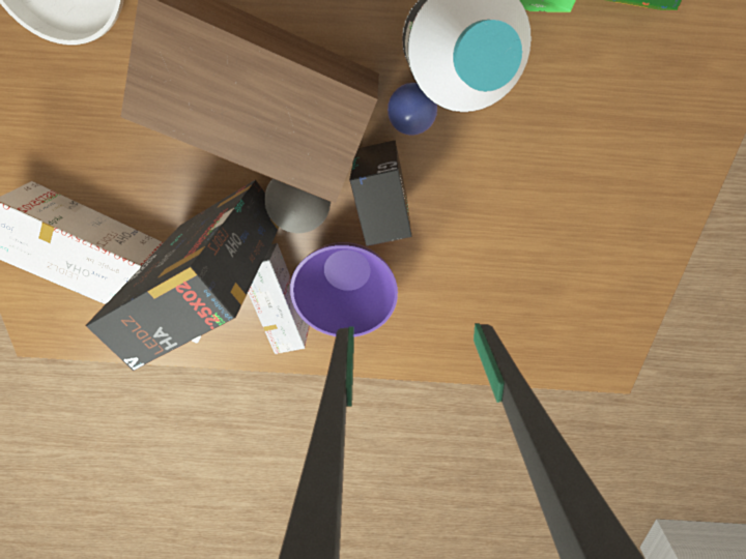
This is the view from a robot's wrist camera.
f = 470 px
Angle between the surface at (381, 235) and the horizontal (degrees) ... 0 degrees
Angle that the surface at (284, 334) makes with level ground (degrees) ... 0 degrees
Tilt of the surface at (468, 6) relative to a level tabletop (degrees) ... 60 degrees
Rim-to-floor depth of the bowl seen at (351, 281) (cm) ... 4.5cm
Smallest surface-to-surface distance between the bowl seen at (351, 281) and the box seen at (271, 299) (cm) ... 1.2cm
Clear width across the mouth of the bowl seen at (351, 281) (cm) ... 9.3cm
